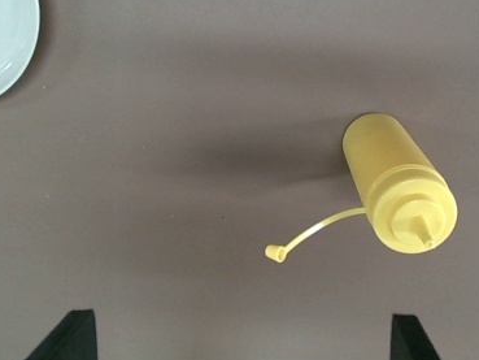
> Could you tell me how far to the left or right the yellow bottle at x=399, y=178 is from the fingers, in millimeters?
right: 98mm
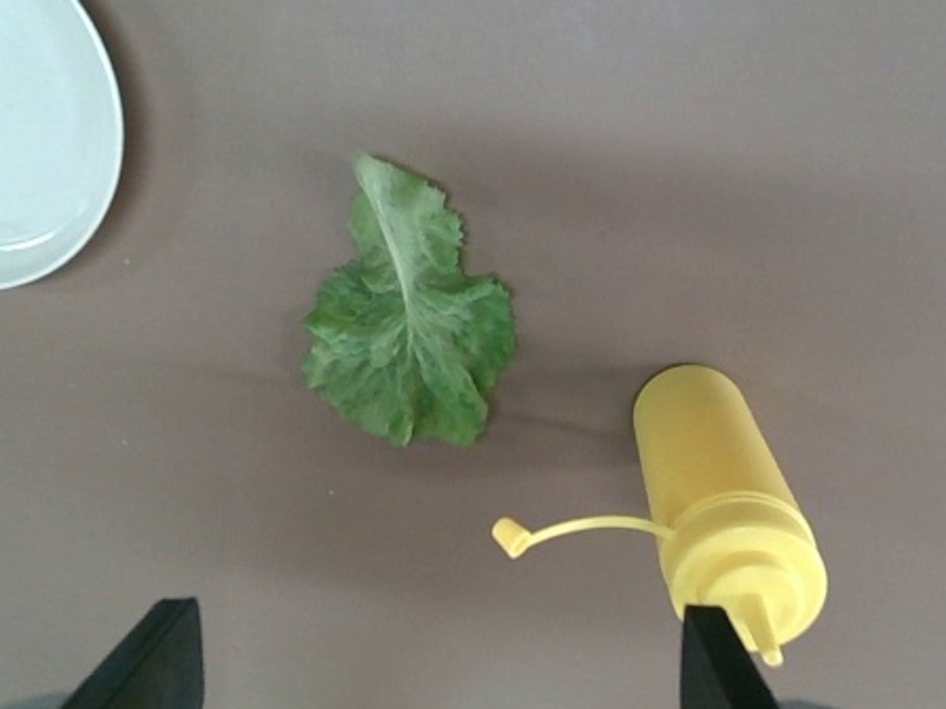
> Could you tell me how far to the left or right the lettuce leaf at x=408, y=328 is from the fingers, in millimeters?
left: 39mm
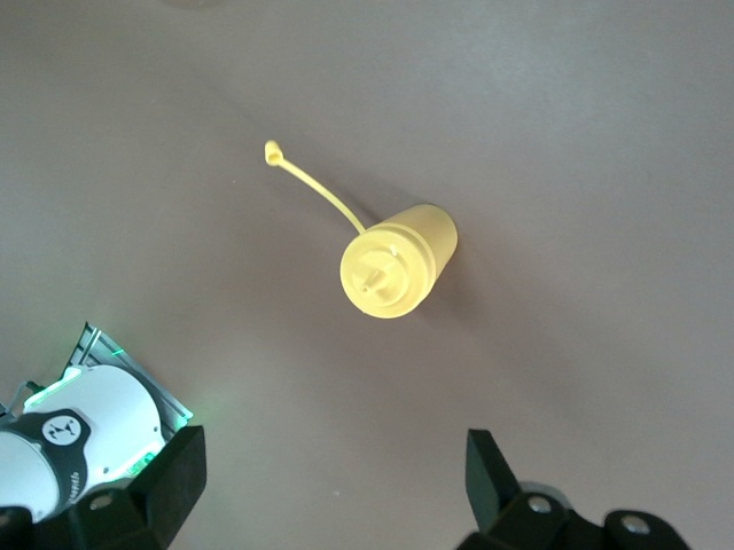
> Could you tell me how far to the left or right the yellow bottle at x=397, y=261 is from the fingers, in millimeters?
right: 29mm
